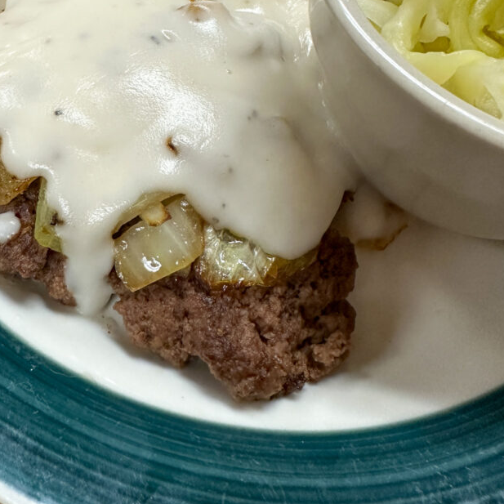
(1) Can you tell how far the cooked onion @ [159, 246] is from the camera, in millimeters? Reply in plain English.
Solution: Measured from the camera, the cooked onion @ [159, 246] is 288mm away.
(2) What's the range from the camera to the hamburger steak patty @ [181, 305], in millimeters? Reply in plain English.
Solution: The depth of the hamburger steak patty @ [181, 305] is 290mm.
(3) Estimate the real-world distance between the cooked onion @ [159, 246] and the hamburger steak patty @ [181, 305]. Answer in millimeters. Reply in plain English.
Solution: The cooked onion @ [159, 246] and the hamburger steak patty @ [181, 305] are 18mm apart.
